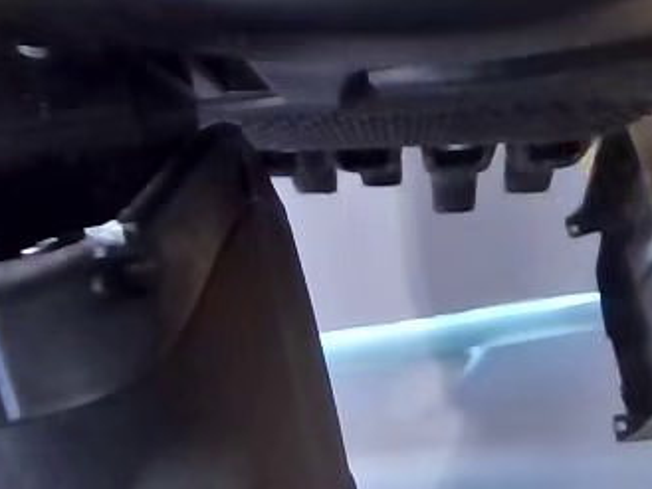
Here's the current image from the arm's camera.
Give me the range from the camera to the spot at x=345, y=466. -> ~0.09 m.
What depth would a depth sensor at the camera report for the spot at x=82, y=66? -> ~0.07 m.
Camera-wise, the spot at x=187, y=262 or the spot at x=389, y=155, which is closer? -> The spot at x=187, y=262.
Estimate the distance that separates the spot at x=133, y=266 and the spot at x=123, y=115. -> ~0.02 m.
